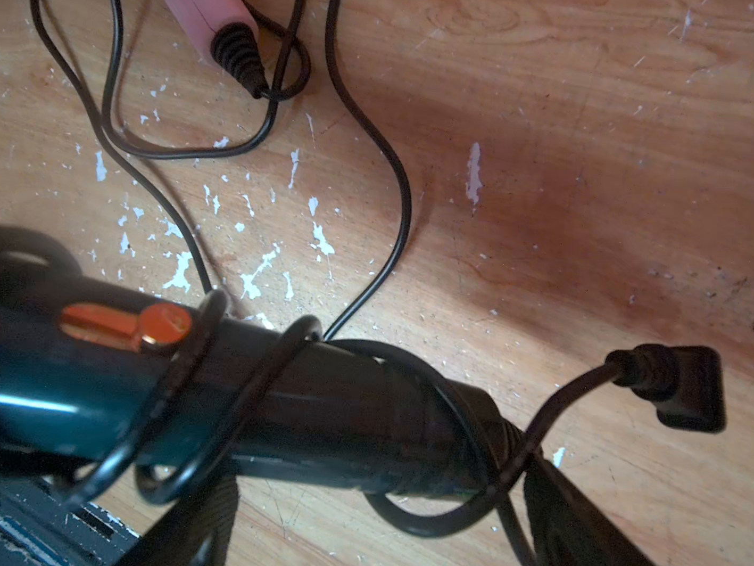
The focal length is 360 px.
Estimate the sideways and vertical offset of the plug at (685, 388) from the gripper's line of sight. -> 88 mm to the right, 14 mm up
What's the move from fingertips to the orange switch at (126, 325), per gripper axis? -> 50 mm to the left, 49 mm up, 5 mm back
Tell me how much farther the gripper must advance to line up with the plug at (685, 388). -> 18 mm
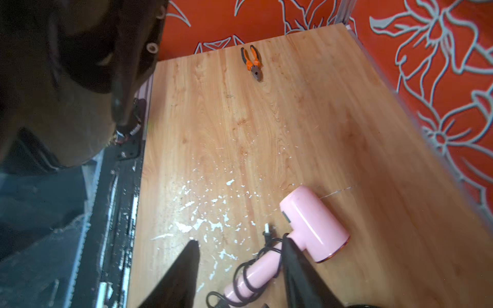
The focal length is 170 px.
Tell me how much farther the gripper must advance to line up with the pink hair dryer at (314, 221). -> 157 mm
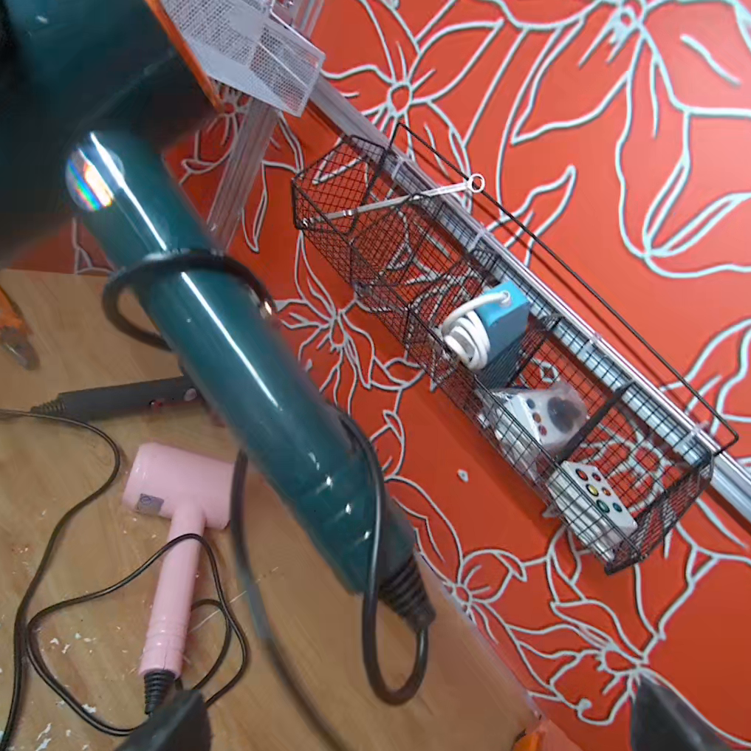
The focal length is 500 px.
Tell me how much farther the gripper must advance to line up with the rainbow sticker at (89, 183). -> 104 mm
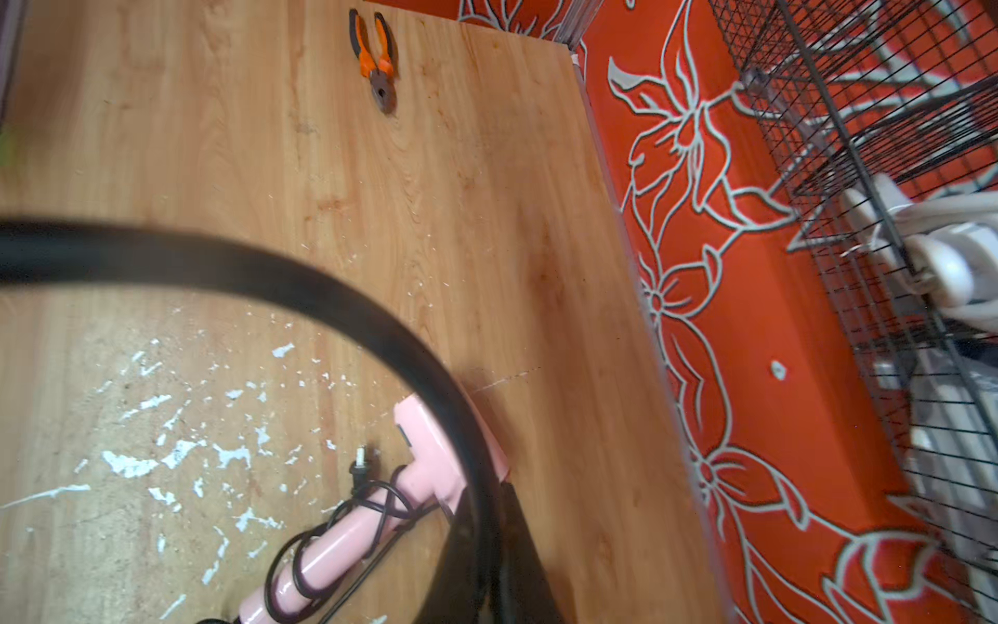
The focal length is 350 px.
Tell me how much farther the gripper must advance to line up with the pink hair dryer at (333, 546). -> 113 mm
